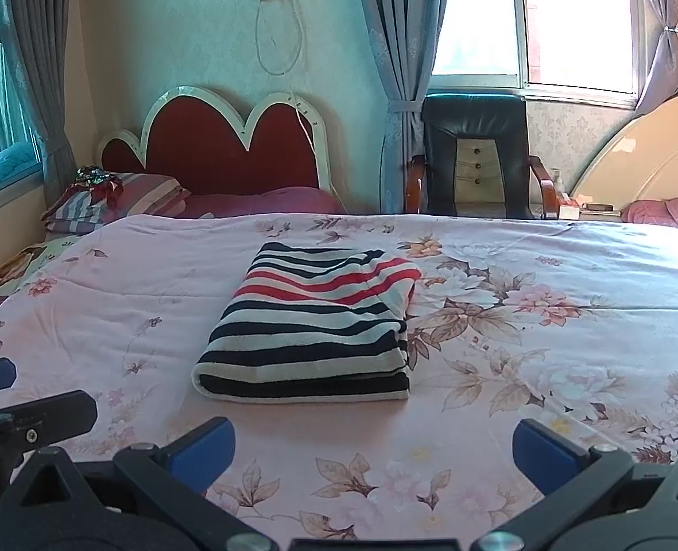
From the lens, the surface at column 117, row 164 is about 7.4 feet away.
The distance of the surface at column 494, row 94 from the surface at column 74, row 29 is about 7.8 feet.
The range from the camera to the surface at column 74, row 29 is 6.3 feet.
